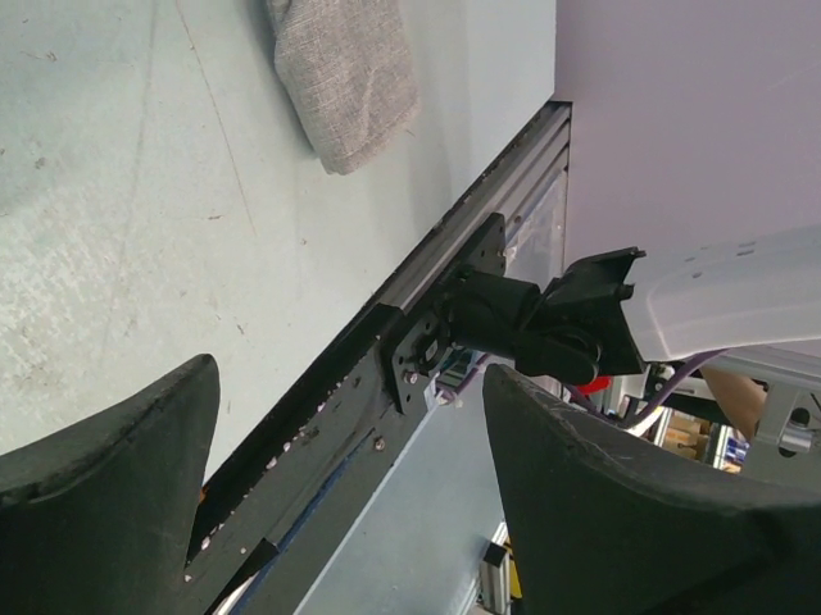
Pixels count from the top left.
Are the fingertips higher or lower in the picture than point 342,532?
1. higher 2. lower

1

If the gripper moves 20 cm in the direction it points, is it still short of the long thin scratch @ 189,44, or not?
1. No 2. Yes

1

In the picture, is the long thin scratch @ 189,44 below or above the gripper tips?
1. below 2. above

2

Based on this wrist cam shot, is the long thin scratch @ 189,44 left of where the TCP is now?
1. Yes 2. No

1

